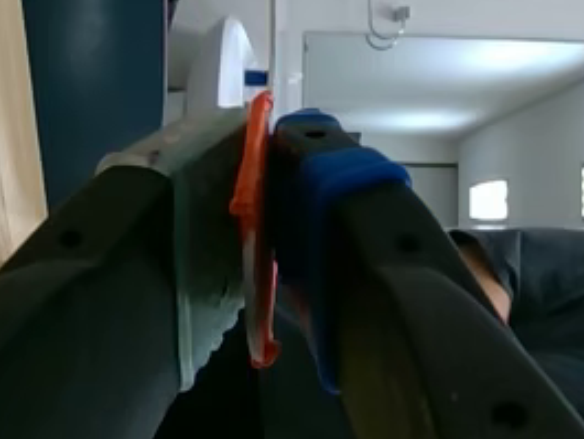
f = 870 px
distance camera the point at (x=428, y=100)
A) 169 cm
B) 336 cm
B
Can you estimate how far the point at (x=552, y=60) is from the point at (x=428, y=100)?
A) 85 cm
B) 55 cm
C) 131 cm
B
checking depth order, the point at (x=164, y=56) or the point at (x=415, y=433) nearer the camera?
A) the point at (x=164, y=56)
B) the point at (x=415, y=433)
B
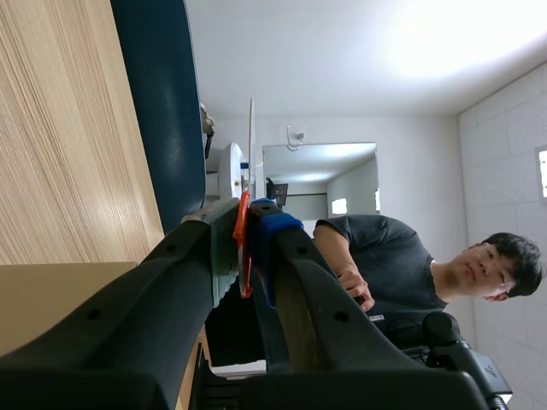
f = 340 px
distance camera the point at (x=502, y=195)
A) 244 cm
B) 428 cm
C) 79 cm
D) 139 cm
A
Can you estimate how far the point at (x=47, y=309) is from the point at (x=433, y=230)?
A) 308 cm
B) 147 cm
A
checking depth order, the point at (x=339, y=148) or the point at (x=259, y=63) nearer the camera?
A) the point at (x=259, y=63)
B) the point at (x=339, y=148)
A
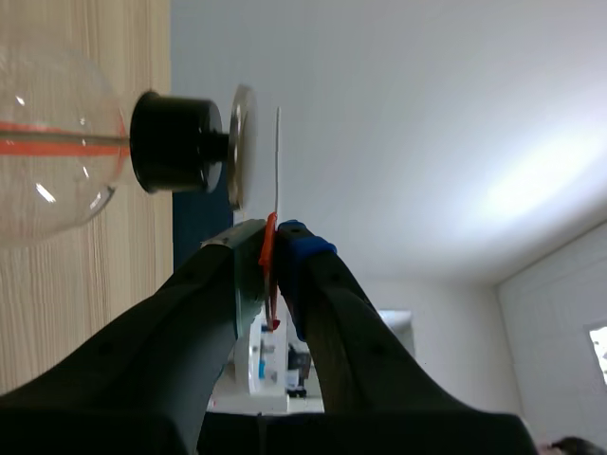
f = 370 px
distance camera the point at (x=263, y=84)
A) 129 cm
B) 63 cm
A
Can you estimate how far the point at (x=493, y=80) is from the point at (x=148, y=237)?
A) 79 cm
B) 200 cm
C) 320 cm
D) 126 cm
D
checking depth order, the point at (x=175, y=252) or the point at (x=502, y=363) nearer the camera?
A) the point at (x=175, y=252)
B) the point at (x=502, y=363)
A
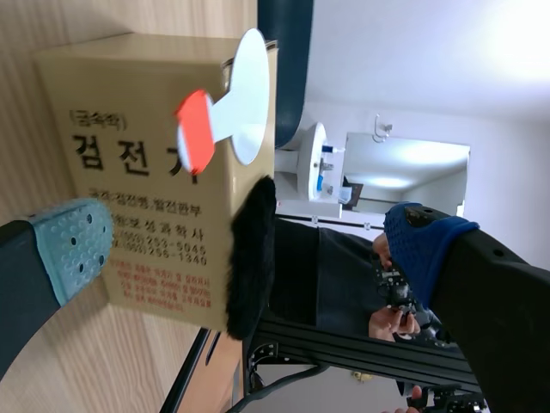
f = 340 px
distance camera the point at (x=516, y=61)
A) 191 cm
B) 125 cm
A
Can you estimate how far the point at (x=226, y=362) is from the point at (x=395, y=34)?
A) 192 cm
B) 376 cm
A
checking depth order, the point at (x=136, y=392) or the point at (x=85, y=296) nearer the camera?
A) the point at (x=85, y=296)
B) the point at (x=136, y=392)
A
